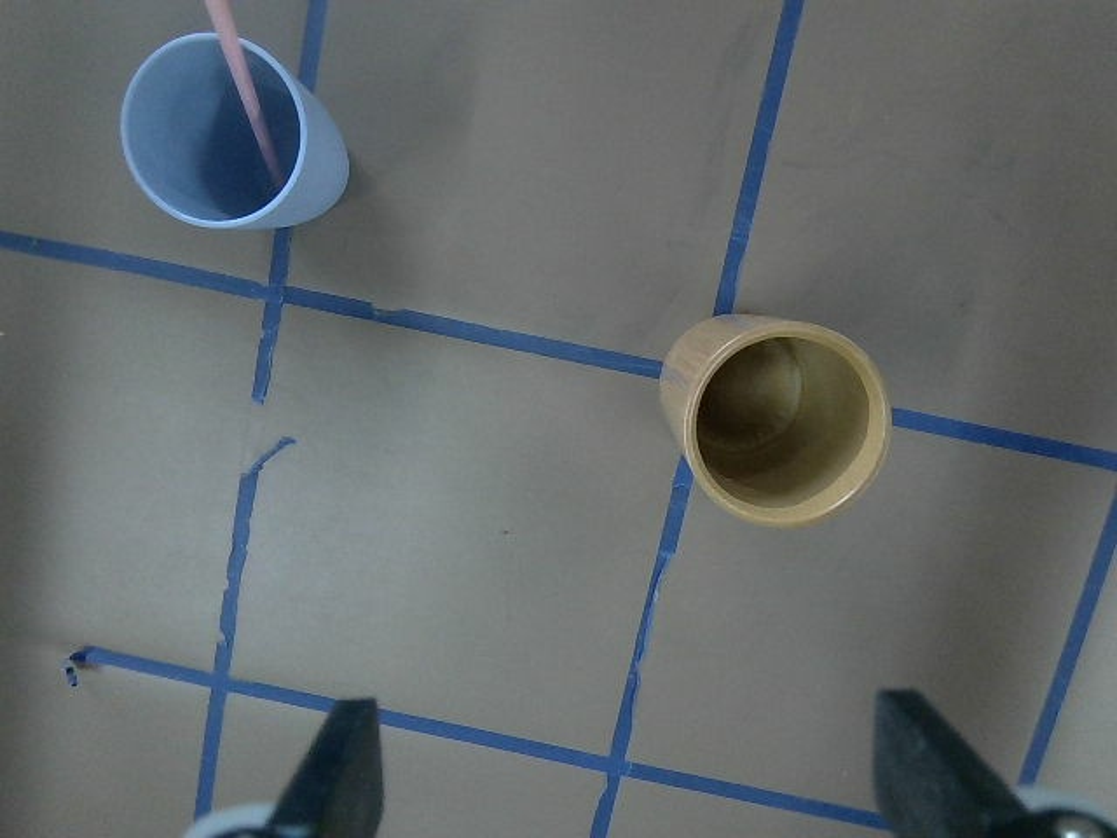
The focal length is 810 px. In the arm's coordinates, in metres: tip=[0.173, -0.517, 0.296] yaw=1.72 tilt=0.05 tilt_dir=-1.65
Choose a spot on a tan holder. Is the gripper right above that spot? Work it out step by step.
Tan holder: at (781, 419)
Spot straight below the gripper: (610, 468)
Offset right in the picture ≈ 0.090 m
Offset up in the picture ≈ 0.028 m
Picture right, in the arm's axes = (cos(yaw), sin(yaw)) = (cos(1.72), sin(1.72)) = (-0.149, 0.989)
Picture up, in the arm's axes = (-sin(yaw), cos(yaw)) = (-0.989, -0.149)
Move = offset right * picture right + offset up * picture up = 0.090 * (-0.149, 0.989) + 0.028 * (-0.989, -0.149) = (-0.041, 0.085) m
New position = tip + move = (0.173, -0.517) + (-0.041, 0.085) = (0.132, -0.432) m
Distance to move = sqrt((-0.041)^2 + 0.085^2) = 0.094 m
Lined up (within 0.02 m)? 0.094 >= 0.02, so no
